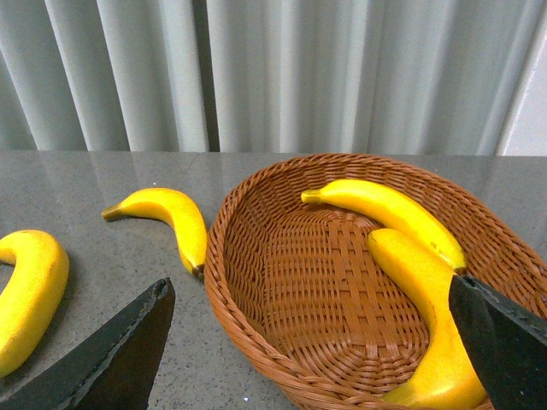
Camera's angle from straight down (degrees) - 61°
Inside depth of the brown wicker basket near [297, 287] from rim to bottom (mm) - 58 millimeters
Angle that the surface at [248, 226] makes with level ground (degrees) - 63°
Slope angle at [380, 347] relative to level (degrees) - 4°
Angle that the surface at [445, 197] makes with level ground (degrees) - 68°
